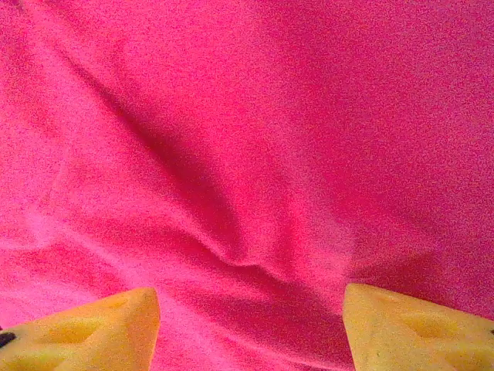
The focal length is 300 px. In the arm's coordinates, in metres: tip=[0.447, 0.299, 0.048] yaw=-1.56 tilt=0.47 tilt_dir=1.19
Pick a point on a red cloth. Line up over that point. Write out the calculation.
Red cloth: at (245, 158)
Going straight down, the gripper lands at: (270, 273)
Gap right in the image: about -0.008 m
Gap up in the image: about 0.042 m
Image right, in the arm's axes = (cos(yaw), sin(yaw)) = (cos(-1.56), sin(-1.56)) = (0.011, -1.000)
Image up, in the arm's axes = (-sin(yaw), cos(yaw)) = (1.000, 0.011)
Move = gap right * image right + gap up * image up = -0.008 * (0.011, -1.000) + 0.042 * (1.000, 0.011) = (0.042, 0.008) m
Target = tip + move = (0.447, 0.299) + (0.042, 0.008) = (0.489, 0.307) m
Distance to move = sqrt(0.042^2 + 0.008^2) = 0.043 m
Already lined up (within 0.02 m)? 0.043 >= 0.02, so no
